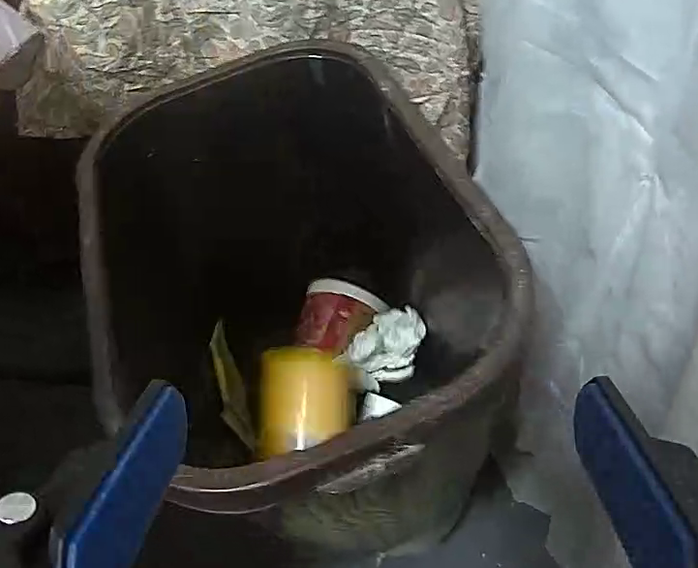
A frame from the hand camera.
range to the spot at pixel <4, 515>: 7.2 centimeters
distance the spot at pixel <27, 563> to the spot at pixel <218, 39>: 68.6 centimeters
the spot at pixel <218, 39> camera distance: 65.8 centimeters
